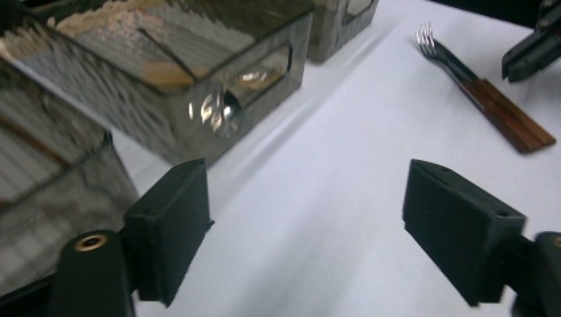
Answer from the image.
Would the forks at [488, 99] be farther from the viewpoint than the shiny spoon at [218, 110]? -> yep
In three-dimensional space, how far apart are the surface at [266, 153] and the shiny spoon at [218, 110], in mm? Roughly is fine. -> Around 57 millimeters, point to point.
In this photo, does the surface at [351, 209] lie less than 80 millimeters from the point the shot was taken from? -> nope
